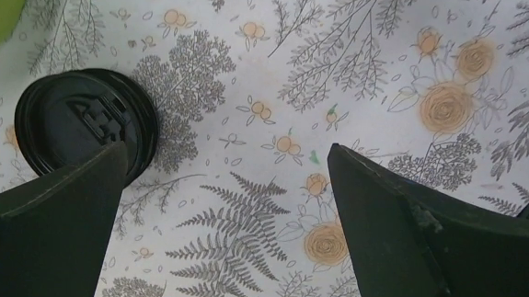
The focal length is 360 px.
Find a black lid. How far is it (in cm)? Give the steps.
Pixel: (82, 119)
Edge pixels: (14, 115), (158, 133)
Apparent size = sqrt((158 - 14)**2 + (133 - 115)**2) = 145 px
Actual size ~ 9.9 cm
Distance = focal length * actual size / apparent size = 360 * 9.9 / 145 = 24.6 cm
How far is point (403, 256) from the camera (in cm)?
8.6
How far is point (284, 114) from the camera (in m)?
0.286
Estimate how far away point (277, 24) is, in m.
0.272
